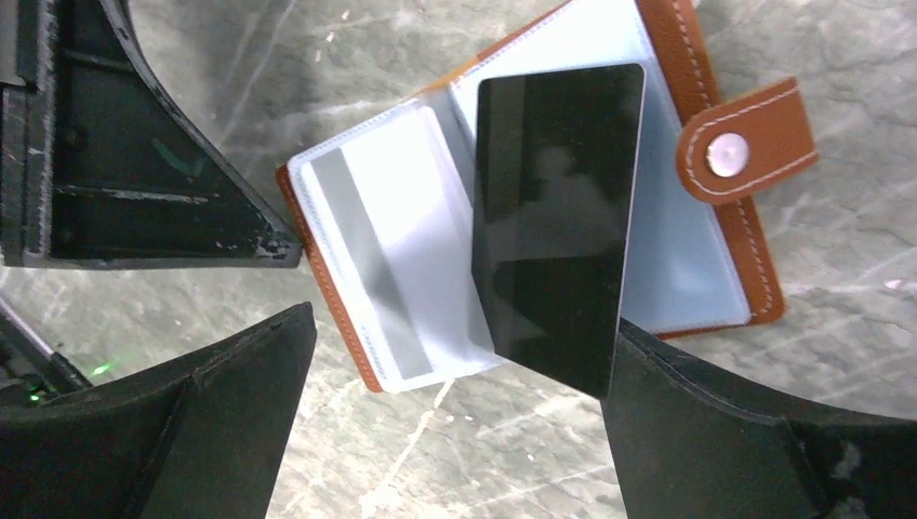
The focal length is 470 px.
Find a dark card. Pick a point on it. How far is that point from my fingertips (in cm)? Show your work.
Where the fingertips would meet: at (448, 316), depth ≈ 14.9 cm
Dark card: at (558, 118), depth ≈ 12.3 cm
Forward = object depth - fingertip depth = 12.3 - 14.9 = -2.6 cm
Right of the fingertips ≈ 3.0 cm
Down from the fingertips ≈ -5.5 cm
Total distance = √(forward² + right² + down²) = √((-2.6)² + 3.0² + (-5.5)²) = 6.8 cm
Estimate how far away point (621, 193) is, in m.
0.117
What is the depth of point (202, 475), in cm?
8.8
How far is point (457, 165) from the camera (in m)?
0.151
